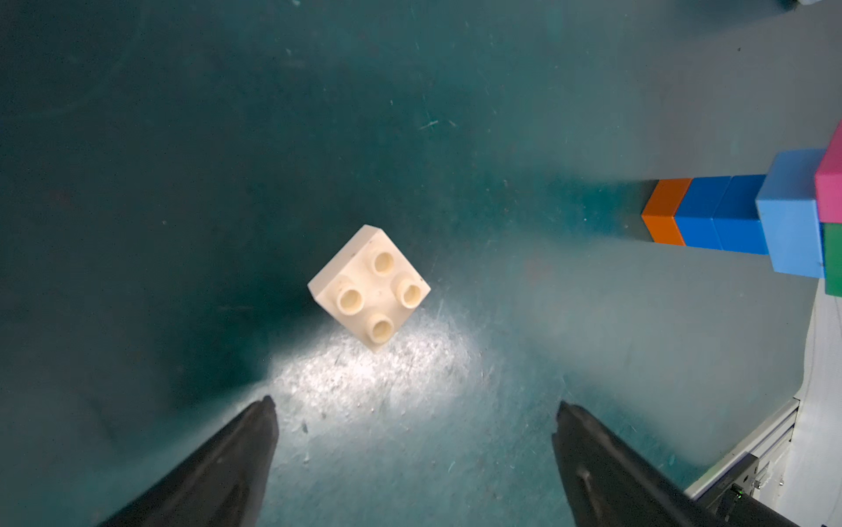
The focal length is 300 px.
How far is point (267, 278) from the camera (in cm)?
10.5
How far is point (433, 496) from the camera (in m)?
0.15
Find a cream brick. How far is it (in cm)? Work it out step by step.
Location: (369, 287)
Opposite edges: (339, 322), (403, 254)
Size in pixels = √((403 − 339)² + (322 − 254)²) = 93 px
True size ≈ 3.1 cm
Distance from the camera = focal length × true size ÷ size in pixels = 300 × 3.1 ÷ 93 = 10.0 cm
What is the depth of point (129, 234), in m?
0.09
